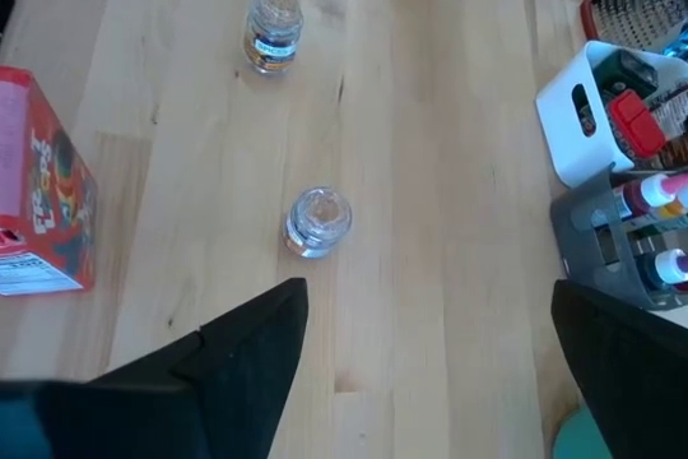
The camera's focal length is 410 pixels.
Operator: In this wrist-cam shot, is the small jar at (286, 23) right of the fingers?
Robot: No.
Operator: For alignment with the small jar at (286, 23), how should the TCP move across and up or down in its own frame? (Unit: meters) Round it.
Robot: Left 0.09 m, up 0.09 m.
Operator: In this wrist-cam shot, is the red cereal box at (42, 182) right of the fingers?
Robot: No.
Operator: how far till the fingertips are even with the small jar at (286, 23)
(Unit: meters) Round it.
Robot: 0.24 m.
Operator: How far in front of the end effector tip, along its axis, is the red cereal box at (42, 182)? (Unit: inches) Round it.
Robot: 3 in.
